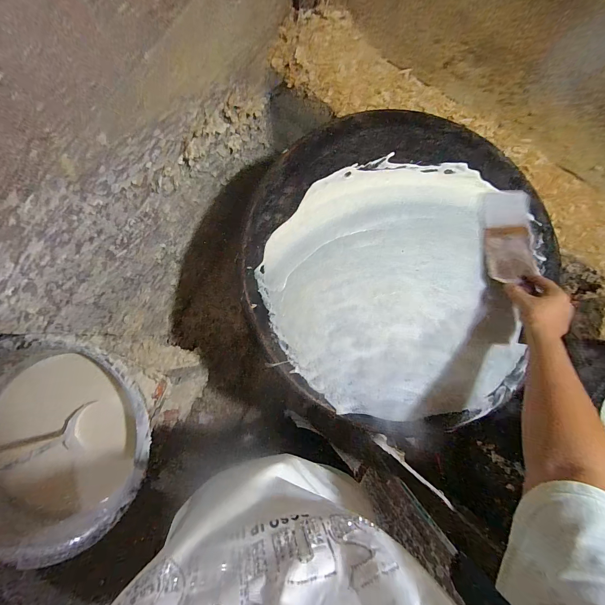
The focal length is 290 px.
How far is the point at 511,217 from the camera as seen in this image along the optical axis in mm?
561

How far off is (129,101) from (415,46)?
652 millimetres

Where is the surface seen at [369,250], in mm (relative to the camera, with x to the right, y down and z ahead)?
(127, -98, 551)

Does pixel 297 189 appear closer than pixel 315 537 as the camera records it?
No

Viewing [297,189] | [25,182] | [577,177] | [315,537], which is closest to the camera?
[315,537]

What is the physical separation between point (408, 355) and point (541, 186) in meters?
0.587

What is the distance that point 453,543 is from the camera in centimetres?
70.6

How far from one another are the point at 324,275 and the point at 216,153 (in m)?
0.476

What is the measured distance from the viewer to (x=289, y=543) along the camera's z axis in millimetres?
233

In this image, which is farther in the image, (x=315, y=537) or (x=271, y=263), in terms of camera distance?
(x=271, y=263)

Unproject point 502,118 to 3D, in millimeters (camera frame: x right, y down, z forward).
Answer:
(485, -447, 703)

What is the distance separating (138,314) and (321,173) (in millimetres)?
669

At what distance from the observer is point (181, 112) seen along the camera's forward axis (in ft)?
1.864

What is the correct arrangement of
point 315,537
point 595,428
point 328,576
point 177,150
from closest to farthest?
point 328,576
point 315,537
point 595,428
point 177,150

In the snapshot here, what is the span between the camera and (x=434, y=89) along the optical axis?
71.8 cm

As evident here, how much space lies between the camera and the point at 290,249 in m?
0.545

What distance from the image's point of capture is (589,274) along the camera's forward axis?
2.373 ft

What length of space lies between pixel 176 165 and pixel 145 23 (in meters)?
0.256

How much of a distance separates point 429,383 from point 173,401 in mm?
814

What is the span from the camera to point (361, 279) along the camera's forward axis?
21.48 inches

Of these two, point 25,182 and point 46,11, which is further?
point 25,182

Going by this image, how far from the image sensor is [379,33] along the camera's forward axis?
0.694 m

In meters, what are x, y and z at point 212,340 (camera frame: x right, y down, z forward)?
(-0.375, 0.159, 1.201)
